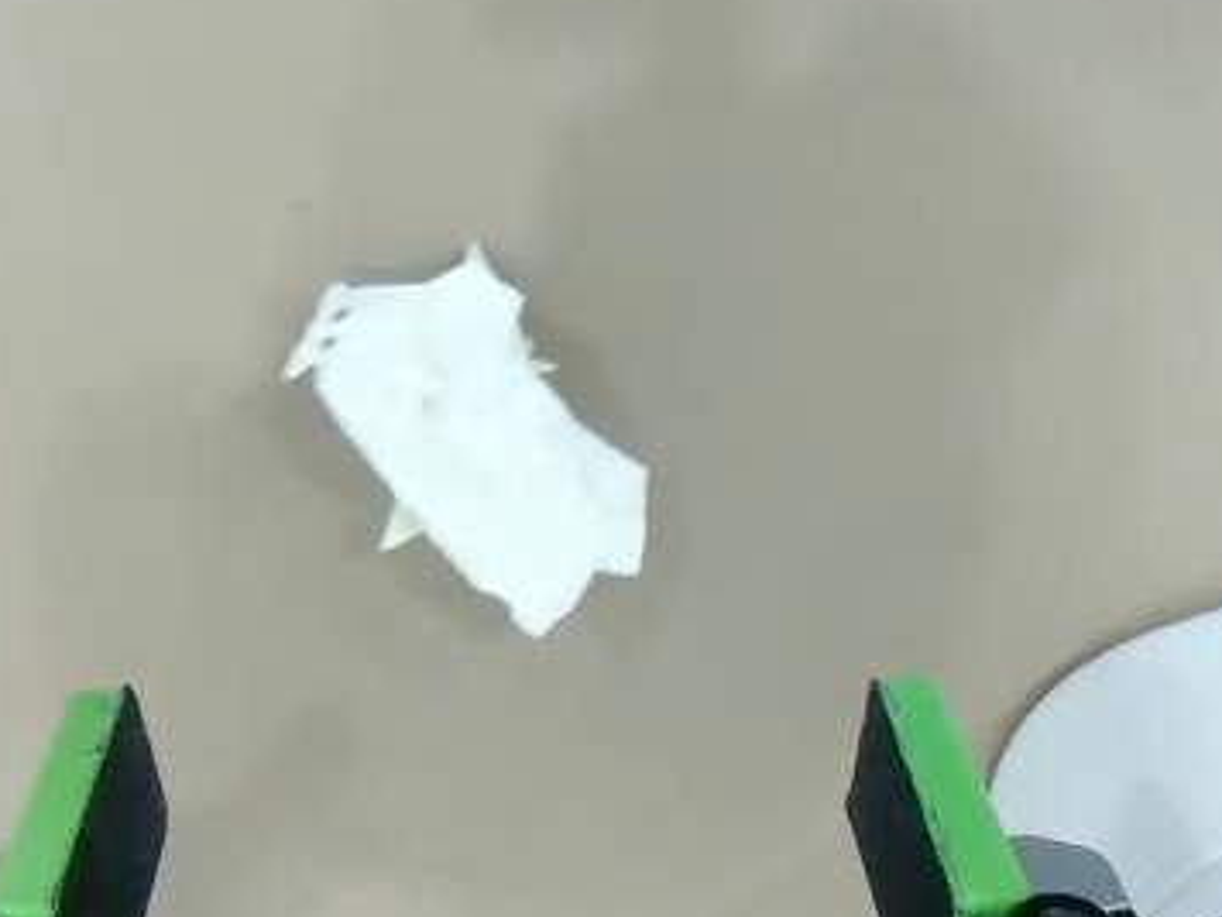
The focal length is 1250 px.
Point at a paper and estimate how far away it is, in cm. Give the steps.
Location: (427, 379)
Opposite edges: (356, 286), (578, 600)
Size in pixels = sqrt((578 - 356)^2 + (600 - 286)^2) = 385 px
Real size: about 8.6 cm
Depth = focal length * real size / size in pixels = 1250 * 8.6 / 385 = 27.9 cm
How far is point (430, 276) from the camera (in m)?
0.28
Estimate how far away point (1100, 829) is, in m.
0.25
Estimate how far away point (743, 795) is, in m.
0.32
